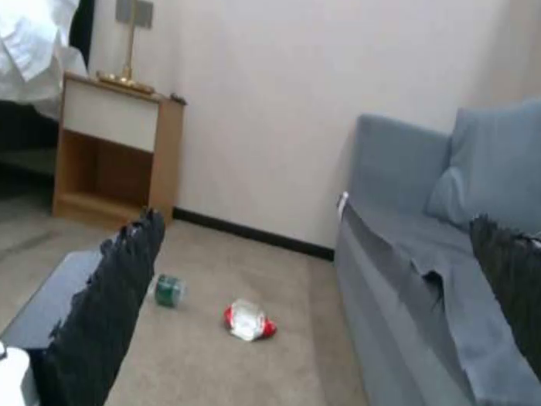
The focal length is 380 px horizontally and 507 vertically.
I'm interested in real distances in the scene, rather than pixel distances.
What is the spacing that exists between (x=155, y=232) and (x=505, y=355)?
46.4 cm

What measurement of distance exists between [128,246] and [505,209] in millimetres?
1435

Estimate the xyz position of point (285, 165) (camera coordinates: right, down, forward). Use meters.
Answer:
(0.078, -0.140, 1.896)

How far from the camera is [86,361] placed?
72 mm

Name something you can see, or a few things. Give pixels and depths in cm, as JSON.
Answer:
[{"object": "bottle", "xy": [168, 290], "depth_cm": 110.8}]

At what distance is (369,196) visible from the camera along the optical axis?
173.0 centimetres

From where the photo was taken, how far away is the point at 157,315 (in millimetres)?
1065

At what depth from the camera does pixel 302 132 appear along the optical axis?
1878 millimetres

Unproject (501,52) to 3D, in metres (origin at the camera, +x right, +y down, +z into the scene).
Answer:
(1.114, -0.544, 1.774)

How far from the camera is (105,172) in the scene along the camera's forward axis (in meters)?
1.814

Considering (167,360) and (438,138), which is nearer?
(167,360)

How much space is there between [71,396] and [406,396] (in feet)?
2.119

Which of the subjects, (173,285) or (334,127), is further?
(334,127)

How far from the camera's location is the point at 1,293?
3.205 feet

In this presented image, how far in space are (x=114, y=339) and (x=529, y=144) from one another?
1.480m

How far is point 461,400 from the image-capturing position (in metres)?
0.431

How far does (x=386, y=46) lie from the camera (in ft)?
5.942

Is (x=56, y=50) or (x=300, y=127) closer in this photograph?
(x=56, y=50)
